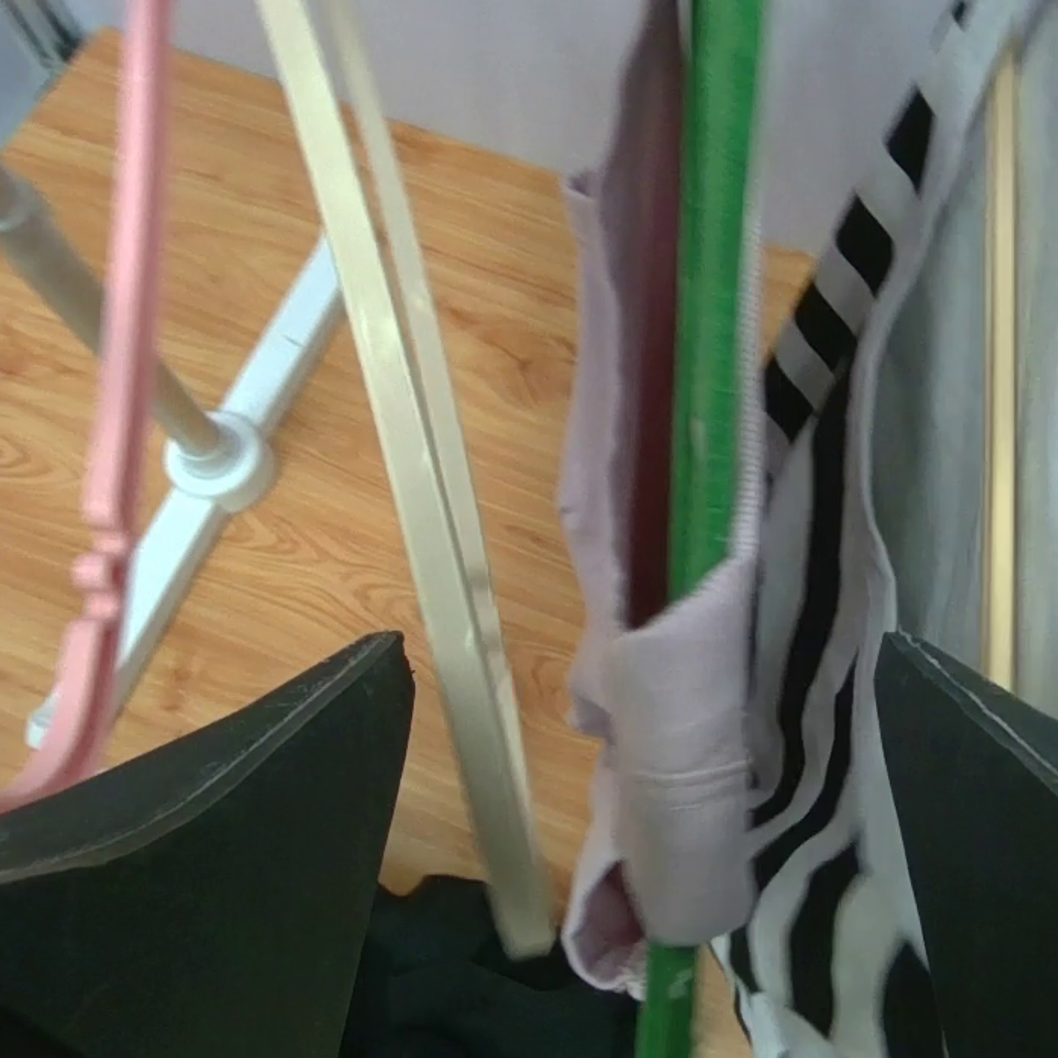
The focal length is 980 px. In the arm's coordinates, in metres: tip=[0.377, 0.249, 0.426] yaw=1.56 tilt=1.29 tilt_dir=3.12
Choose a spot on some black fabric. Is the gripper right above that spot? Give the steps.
Black fabric: pixel (472, 1020)
Spot straight below the gripper: (633, 876)
Gap right in the picture: about -0.068 m
Gap up in the picture: about -0.066 m
Picture right, in the arm's axes = (cos(yaw), sin(yaw)) = (cos(1.56), sin(1.56)) = (0.011, 1.000)
Picture up, in the arm's axes = (-sin(yaw), cos(yaw)) = (-1.000, 0.011)
Move = gap right * picture right + gap up * picture up = -0.068 * (0.011, 1.000) + (-0.066) * (-1.000, 0.011) = (0.065, -0.069) m
New position = tip + move = (0.377, 0.249) + (0.065, -0.069) = (0.442, 0.180) m
Length of the move = sqrt(0.065^2 + (-0.069)^2) = 0.095 m
Lined up (within 0.02 m)? 0.095 >= 0.02, so no
